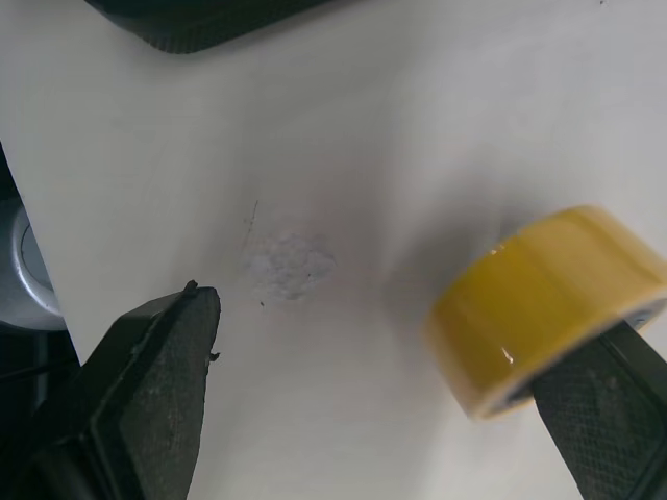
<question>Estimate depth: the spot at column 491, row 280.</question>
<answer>around 7.7 cm</answer>
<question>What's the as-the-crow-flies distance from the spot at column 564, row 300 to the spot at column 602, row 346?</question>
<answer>around 0.9 cm</answer>
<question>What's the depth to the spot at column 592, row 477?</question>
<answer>around 6.9 cm</answer>
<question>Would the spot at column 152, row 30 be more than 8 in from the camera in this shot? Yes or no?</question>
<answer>no</answer>
